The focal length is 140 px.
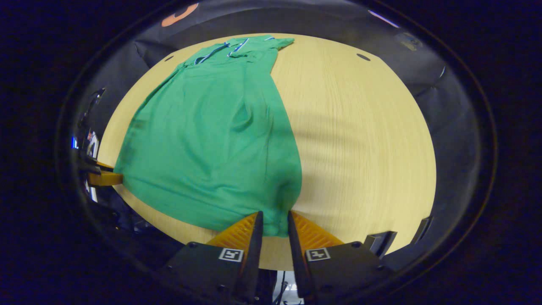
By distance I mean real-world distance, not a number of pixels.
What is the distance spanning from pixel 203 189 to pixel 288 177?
0.323 feet

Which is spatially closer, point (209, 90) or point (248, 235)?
point (248, 235)

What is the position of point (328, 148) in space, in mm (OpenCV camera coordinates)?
(68, -11, 153)

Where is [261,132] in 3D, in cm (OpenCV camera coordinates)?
(-1.2, -3.1, 15.8)

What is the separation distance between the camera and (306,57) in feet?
0.750

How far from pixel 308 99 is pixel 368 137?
10.6 cm

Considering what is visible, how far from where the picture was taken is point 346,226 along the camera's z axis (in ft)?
0.399

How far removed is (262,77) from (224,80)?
6.8cm

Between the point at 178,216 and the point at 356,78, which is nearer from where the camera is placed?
the point at 178,216

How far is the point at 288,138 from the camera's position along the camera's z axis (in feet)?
0.513

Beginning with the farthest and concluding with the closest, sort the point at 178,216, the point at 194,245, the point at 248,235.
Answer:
1. the point at 178,216
2. the point at 248,235
3. the point at 194,245

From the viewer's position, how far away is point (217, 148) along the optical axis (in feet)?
0.504

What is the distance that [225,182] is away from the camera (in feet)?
0.463

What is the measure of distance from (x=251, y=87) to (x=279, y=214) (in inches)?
7.83

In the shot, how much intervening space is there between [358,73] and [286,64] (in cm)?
17.7

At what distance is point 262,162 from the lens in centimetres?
14.7

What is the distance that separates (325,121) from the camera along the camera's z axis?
165 mm

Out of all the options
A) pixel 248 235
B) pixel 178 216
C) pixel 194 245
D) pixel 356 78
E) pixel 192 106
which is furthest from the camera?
pixel 356 78

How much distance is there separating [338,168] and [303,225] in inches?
3.27

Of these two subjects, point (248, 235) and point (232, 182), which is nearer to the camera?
point (248, 235)

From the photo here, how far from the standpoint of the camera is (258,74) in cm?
19.3

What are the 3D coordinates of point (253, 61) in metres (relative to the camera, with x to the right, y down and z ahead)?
(-0.037, -0.217, 0.209)

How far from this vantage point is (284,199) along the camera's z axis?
0.449 ft
